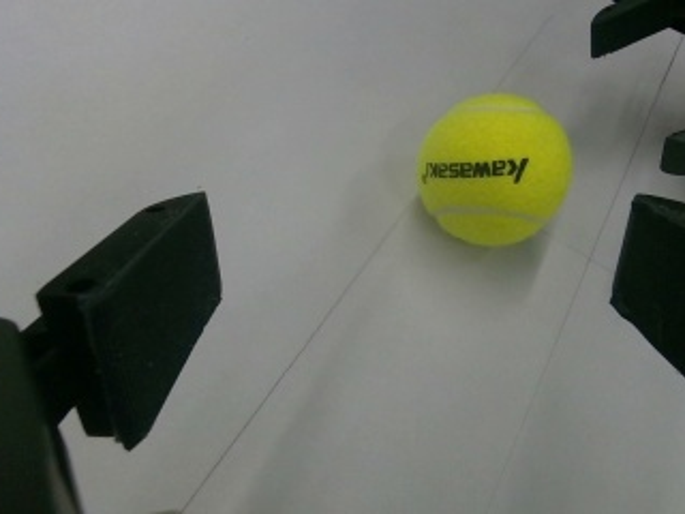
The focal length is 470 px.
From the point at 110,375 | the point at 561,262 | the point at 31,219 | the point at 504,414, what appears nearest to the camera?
the point at 110,375

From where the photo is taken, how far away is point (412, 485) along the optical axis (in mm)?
168

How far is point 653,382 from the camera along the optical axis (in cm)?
19.7

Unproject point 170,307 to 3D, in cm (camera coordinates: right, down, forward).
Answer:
(-3.0, 0.9, 8.4)

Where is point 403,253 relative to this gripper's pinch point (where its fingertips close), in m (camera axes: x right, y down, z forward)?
(0.014, 0.003, 0.111)

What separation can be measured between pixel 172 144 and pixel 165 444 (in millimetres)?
138

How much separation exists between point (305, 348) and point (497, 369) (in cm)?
8.2

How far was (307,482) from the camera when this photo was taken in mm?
165

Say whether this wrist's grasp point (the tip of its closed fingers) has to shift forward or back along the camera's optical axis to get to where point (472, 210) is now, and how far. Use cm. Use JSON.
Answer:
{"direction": "forward", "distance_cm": 7.9}

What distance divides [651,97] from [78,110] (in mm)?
350

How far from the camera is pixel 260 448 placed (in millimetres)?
170

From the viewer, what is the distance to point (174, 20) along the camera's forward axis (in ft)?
0.912

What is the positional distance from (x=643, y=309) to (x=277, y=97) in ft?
0.720

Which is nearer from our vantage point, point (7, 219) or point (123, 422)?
point (123, 422)

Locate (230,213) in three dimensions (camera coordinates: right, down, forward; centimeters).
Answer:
(-5.1, -2.0, 21.8)

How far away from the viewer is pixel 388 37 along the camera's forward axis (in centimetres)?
29.7

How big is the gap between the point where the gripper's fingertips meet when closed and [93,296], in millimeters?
64

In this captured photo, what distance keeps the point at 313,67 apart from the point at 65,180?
142 mm

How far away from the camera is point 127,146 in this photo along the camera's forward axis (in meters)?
0.229

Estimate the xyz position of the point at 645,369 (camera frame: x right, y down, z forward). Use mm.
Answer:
(139, 52, 200)

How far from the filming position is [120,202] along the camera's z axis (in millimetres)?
214

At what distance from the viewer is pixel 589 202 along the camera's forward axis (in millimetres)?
247

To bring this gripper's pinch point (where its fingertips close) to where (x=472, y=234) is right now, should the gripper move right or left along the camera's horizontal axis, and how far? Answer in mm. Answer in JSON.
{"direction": "right", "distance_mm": 41}

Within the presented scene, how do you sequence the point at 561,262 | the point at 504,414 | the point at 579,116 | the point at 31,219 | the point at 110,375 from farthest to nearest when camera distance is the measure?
the point at 579,116 > the point at 561,262 > the point at 31,219 > the point at 504,414 > the point at 110,375

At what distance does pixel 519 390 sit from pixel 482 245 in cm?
6.5

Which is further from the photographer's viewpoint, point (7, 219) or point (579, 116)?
point (579, 116)

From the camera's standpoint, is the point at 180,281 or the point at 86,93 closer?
the point at 180,281
